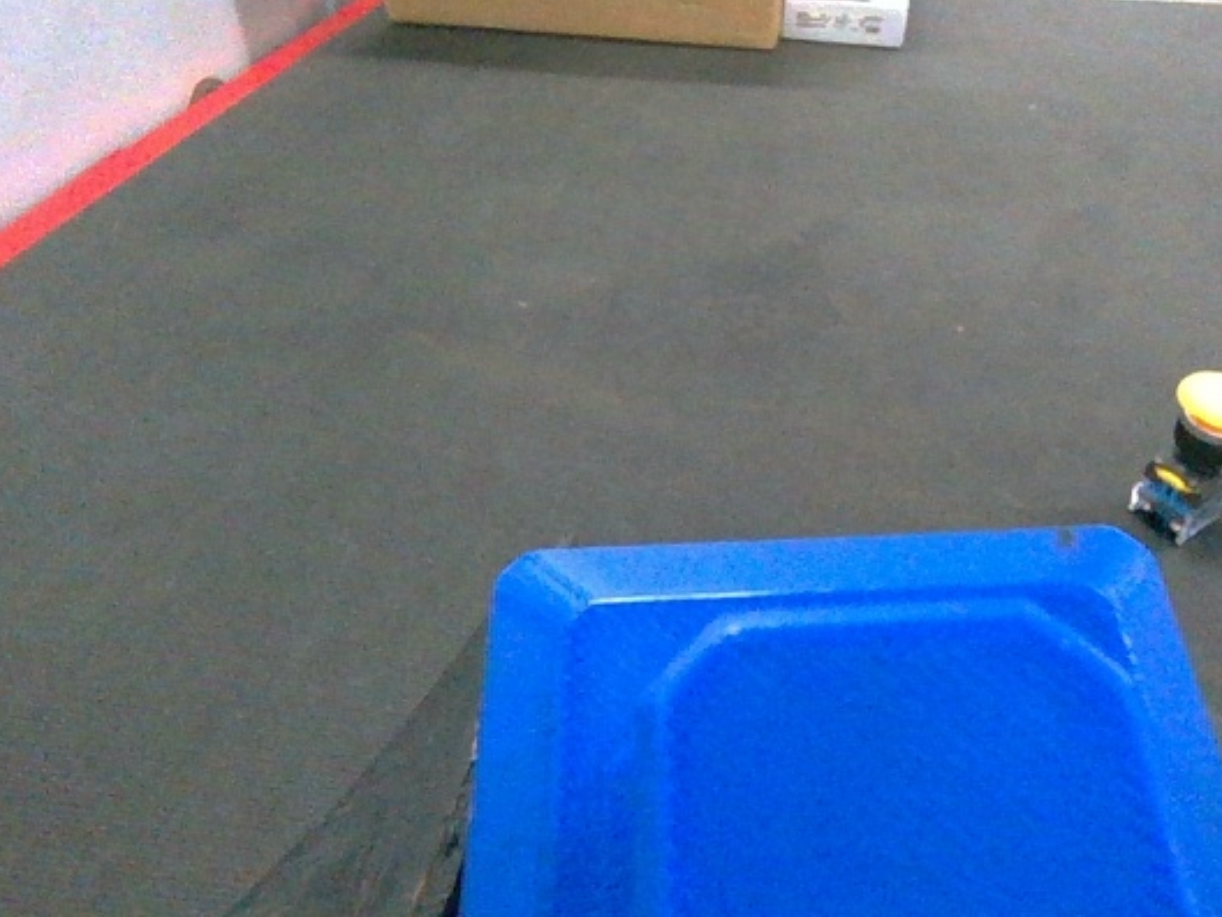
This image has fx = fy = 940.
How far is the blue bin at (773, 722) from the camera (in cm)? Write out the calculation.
Physical size ≈ 5.1 cm
Edge pixels: (482, 722), (1206, 722)
Apparent size = 1206 − 482 = 724 px
Distance from the camera = focal length × physical size ÷ apparent size = 940 × 5.1 ÷ 724 = 6.6 cm
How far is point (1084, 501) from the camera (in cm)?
47.4
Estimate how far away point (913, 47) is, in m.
1.085
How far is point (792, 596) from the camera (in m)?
0.066
